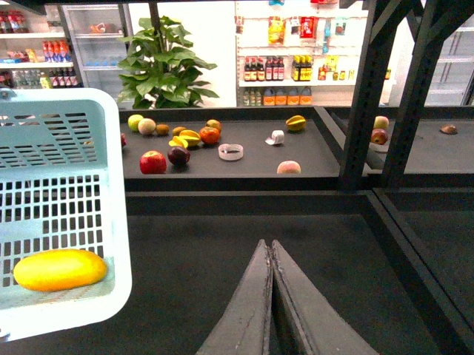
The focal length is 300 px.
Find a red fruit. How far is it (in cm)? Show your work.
Location: (152, 160)
Edges: (139, 163), (165, 161)
Size in the image = √((165 − 139)² + (163 − 161)²) = 26 px
Actual size ≈ 8.8 cm
Distance from the camera = focal length × actual size / size in the image = 300 × 8.8 / 26 = 101.5 cm
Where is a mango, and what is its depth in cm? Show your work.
Location: (58, 269)
Edges: (57, 249), (62, 289)
Size in the image = √((62 − 57)² + (289 − 249)²) = 40 px
Actual size ≈ 6.0 cm
Distance from the camera = focal length × actual size / size in the image = 300 × 6.0 / 40 = 45.0 cm
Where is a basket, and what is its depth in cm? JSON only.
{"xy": [63, 195], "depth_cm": 51.3}
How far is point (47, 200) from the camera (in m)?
0.51
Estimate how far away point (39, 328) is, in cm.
29.6
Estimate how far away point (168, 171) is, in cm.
108.9
